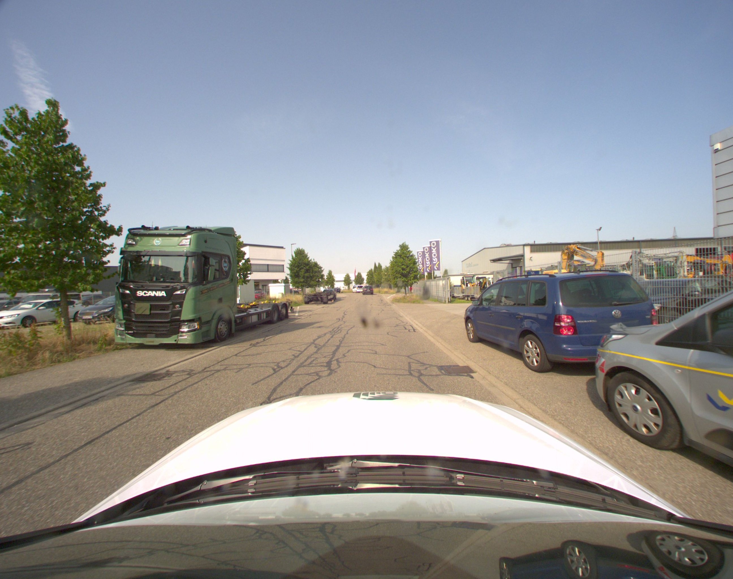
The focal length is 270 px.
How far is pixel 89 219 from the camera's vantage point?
7.41 m

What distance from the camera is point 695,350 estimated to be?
2026 mm

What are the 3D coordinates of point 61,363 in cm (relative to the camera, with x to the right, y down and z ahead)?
(-726, 176, 642)

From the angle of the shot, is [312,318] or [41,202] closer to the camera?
[41,202]

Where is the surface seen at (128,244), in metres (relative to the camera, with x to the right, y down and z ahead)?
(-6.77, -1.18, 7.63)

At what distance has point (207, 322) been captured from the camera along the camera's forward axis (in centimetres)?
838

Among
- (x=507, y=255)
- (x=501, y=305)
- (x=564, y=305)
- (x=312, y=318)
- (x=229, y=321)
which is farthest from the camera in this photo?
(x=507, y=255)

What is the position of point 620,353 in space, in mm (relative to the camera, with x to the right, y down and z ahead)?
(2412, 628, 2662)

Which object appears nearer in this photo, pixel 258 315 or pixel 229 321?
pixel 229 321

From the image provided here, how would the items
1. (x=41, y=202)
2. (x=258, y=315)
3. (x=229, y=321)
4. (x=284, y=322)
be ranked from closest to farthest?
(x=41, y=202)
(x=229, y=321)
(x=258, y=315)
(x=284, y=322)

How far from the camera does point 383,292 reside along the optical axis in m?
53.9

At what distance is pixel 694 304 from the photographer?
213 cm

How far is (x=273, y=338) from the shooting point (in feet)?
30.3

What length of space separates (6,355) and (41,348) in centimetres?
57

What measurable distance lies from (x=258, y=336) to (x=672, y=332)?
1018cm

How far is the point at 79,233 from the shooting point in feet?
24.4

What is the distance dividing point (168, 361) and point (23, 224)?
500cm

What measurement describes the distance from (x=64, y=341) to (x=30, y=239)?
261 centimetres

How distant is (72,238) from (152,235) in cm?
167

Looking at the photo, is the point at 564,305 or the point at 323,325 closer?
the point at 564,305

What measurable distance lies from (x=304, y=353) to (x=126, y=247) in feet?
19.8

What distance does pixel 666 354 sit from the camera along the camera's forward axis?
88.5 inches

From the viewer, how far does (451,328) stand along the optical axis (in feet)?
32.4
